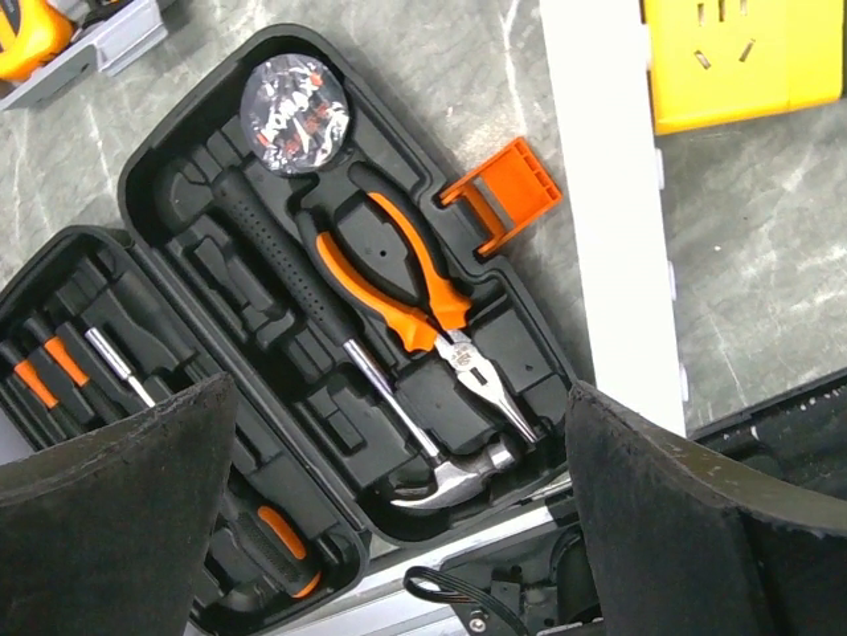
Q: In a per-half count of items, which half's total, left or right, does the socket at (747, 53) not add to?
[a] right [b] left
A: [b]
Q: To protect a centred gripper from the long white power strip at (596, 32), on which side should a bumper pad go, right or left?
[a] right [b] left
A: [a]
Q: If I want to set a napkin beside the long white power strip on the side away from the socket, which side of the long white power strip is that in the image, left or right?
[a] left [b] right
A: [a]
